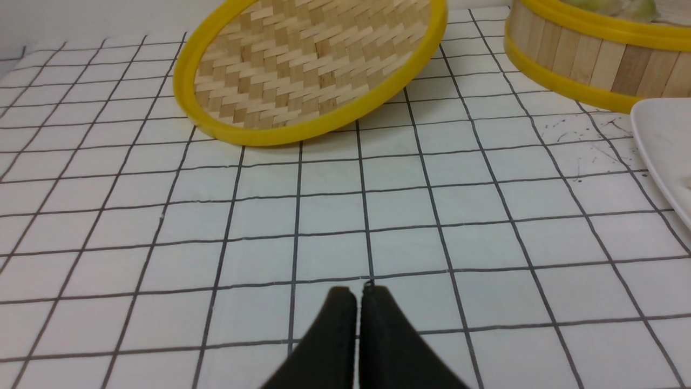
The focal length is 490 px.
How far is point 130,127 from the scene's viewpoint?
0.425 metres

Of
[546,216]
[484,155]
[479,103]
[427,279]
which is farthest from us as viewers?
[479,103]

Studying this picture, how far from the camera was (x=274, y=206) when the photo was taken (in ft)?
1.127

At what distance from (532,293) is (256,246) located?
17.0cm

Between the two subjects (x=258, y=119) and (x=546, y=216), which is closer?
(x=546, y=216)

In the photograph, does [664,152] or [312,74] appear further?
[312,74]

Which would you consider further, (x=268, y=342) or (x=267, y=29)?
(x=267, y=29)

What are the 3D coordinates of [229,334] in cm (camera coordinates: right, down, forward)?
(-6.4, 7.3, 26.7)

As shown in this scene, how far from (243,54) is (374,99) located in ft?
0.495

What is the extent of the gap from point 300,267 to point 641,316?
193 mm

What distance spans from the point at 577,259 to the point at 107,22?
554 mm

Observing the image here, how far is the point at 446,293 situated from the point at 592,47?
258 mm

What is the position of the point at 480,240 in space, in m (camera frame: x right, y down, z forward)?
(0.085, 0.026, 0.313)

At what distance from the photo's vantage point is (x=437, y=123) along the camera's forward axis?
415 mm

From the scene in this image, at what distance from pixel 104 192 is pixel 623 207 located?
367mm

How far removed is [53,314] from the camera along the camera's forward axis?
0.280 m

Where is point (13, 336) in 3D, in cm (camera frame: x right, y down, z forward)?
(-18.5, 7.5, 27.0)

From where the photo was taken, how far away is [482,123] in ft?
1.359

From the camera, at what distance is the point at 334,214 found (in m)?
0.335

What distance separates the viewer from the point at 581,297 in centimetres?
27.8

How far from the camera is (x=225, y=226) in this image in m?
0.330

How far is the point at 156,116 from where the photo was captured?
438mm

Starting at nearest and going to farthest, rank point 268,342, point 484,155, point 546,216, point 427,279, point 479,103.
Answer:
point 268,342, point 427,279, point 546,216, point 484,155, point 479,103
